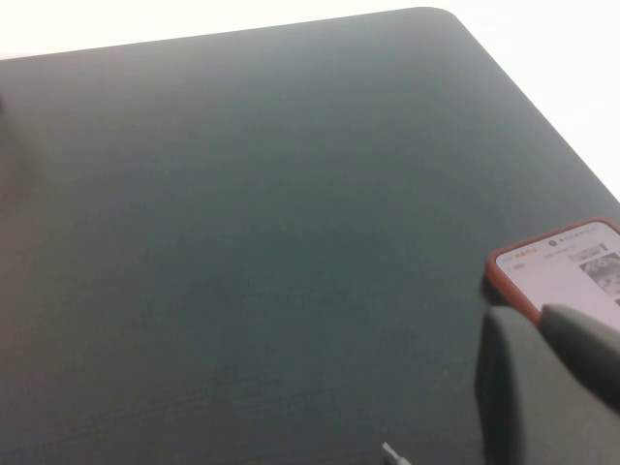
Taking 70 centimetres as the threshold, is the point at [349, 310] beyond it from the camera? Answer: no
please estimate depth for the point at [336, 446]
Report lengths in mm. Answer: 265 millimetres
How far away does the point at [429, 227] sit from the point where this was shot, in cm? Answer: 37.4 centimetres
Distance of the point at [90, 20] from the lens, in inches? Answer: 22.1 inches
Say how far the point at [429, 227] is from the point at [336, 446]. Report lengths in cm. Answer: 16.3 centimetres
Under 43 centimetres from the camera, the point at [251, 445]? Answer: yes
